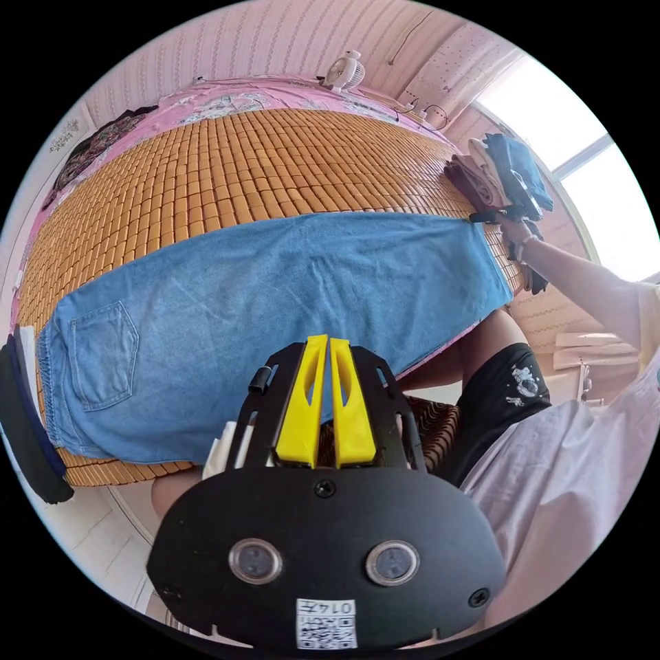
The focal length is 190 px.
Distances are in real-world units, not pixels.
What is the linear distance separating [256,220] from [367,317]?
23.5cm

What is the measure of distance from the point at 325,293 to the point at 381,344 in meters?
0.107

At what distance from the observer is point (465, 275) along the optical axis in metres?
0.369

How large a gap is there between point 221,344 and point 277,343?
7.2 cm

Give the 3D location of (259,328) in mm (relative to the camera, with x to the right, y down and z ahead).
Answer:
(-91, -9, 235)

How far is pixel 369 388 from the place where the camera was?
85 millimetres

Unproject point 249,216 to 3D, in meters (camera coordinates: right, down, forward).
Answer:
(-0.133, -0.194, 0.264)

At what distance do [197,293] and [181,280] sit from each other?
0.034 metres

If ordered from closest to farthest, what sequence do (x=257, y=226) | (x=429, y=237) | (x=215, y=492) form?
(x=215, y=492) → (x=257, y=226) → (x=429, y=237)

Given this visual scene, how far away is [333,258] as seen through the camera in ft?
0.923

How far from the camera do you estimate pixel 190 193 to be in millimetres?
244

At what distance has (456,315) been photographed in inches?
12.99

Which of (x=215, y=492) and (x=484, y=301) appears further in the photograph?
(x=484, y=301)

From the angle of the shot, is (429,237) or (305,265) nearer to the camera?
(305,265)

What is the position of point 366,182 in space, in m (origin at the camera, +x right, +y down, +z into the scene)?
(0.082, -0.359, 0.365)

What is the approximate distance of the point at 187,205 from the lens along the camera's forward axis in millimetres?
240

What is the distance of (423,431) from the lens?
1.150 feet

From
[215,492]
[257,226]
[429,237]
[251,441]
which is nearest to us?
[215,492]

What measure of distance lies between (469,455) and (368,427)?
340 millimetres

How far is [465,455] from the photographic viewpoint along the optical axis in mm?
256

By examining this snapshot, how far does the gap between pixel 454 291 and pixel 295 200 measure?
35.2cm

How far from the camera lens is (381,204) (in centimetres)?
35.4

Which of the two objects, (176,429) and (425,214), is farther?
(425,214)
